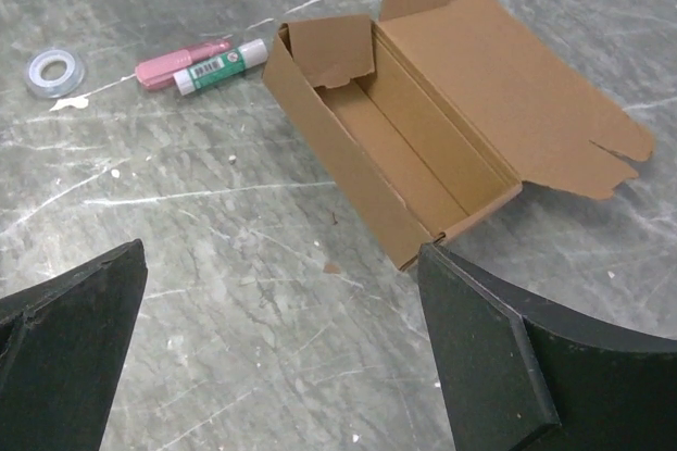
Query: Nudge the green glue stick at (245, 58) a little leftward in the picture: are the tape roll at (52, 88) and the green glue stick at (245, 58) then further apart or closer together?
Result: closer together
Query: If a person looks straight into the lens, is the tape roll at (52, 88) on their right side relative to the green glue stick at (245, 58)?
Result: yes
